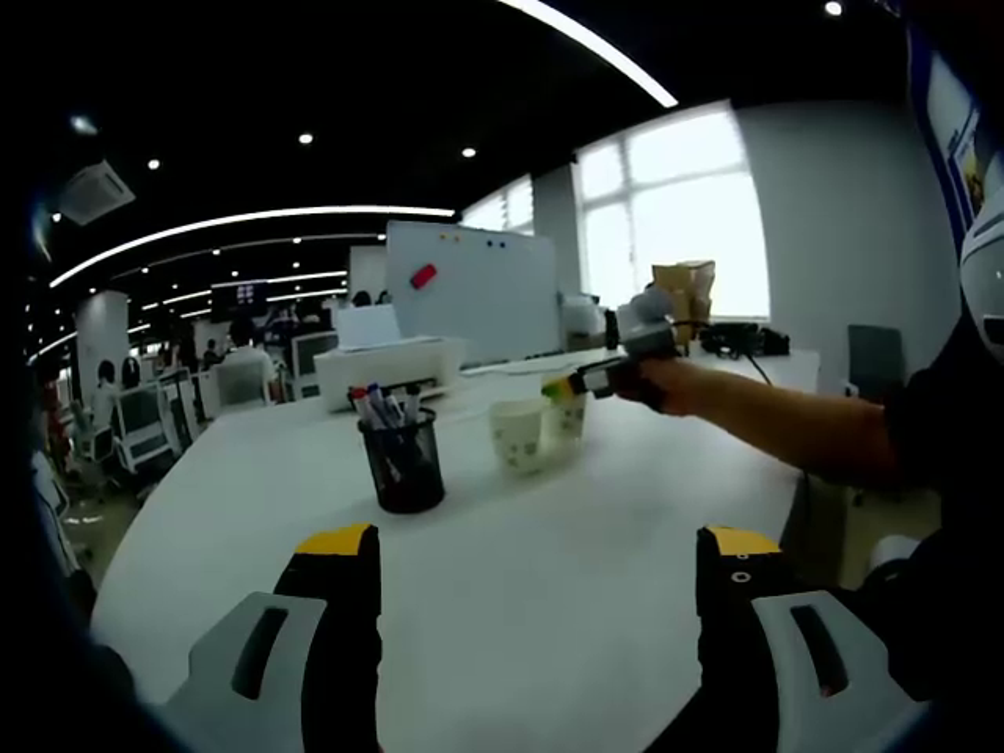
Based on the image, is the white paper cup at pixel [513, 419] less than 2.6 centimeters across? -> No.
To bring the white paper cup at pixel [513, 419] over to the whiteboard at pixel [490, 297], does the robot need to move it down or up in the image? -> Up.
the move from the white paper cup at pixel [513, 419] to the pen holder at pixel [402, 454] in camera left/right, up/down, forward/back? Give it in centimetres. Round it. -> 11 centimeters to the left; 3 centimeters down; 7 centimeters back.
Look at the whiteboard at pixel [490, 297]. Is the pen holder at pixel [402, 454] farther from the camera than that, or closer? -> Closer.
